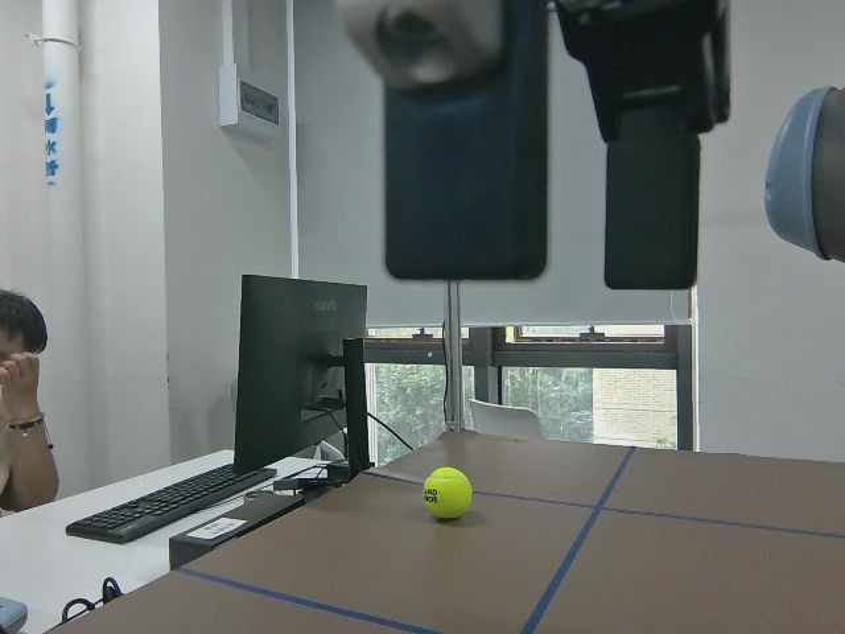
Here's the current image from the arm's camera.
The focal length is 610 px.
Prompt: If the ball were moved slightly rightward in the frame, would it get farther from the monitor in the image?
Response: yes

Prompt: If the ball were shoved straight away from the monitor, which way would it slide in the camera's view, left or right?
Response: right

